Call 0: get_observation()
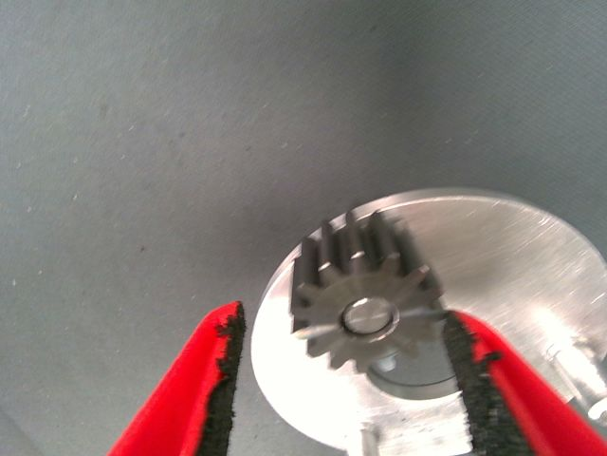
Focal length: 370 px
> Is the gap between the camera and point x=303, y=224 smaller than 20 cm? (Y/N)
Y
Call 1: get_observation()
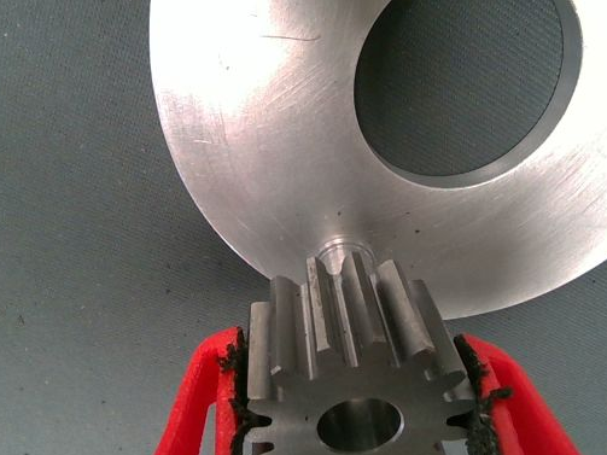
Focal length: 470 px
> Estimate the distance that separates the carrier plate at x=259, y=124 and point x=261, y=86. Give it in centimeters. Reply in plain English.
That's roughly 0.8 cm.
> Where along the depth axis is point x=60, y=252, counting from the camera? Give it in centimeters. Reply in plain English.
The depth is 12.9 cm.
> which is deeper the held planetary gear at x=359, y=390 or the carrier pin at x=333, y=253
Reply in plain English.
The carrier pin sits farther back.
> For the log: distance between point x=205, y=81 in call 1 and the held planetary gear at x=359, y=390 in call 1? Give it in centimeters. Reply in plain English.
Looks like 7.1 cm.
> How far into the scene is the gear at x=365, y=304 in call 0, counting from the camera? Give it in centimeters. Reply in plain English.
It's roughly 10.0 cm from the lens.
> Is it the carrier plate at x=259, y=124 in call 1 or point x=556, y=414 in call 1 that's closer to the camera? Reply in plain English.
I'd say the carrier plate at x=259, y=124 in call 1.
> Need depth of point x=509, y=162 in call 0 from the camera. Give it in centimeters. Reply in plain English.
Somewhere near 11.3 cm.
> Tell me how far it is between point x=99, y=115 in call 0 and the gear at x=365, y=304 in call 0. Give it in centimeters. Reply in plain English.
9.4 cm
